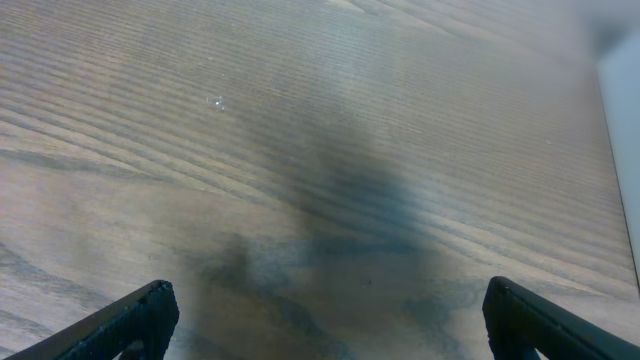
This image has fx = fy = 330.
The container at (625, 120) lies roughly 10.0 inches from the fingertips.
